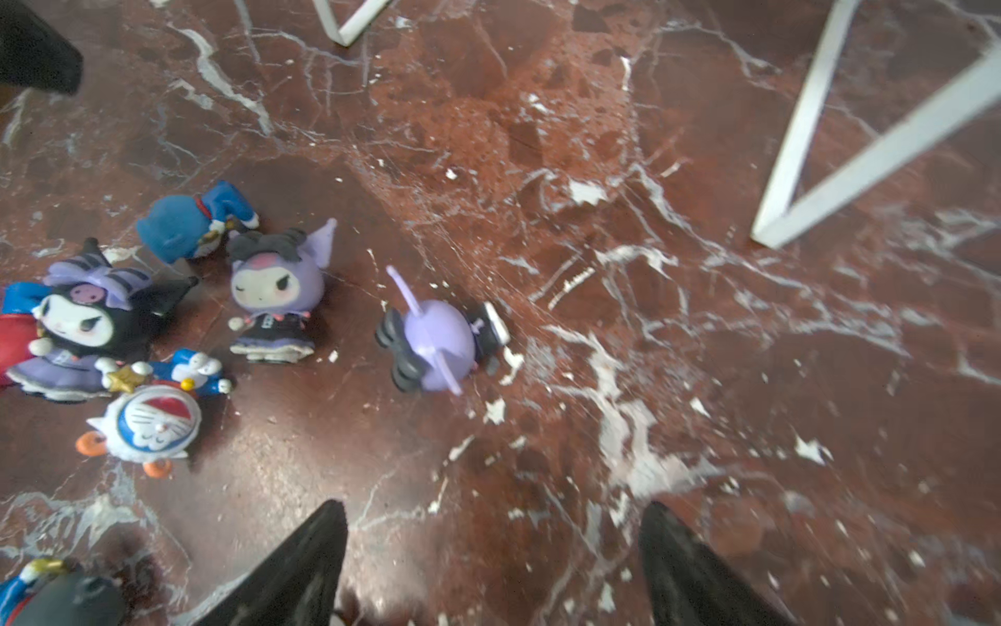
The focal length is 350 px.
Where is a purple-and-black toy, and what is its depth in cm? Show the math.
Location: (439, 342)
Edge pixels: (416, 389), (448, 304)
Span in pixels = √((448 - 416)² + (389 - 304)²) = 91 px
Physical span ≈ 3.5 cm
Depth = focal length · physical span / span in pixels = 350 · 3.5 / 91 = 13.5 cm
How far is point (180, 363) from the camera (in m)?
0.156
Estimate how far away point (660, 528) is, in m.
0.081
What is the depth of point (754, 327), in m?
0.177
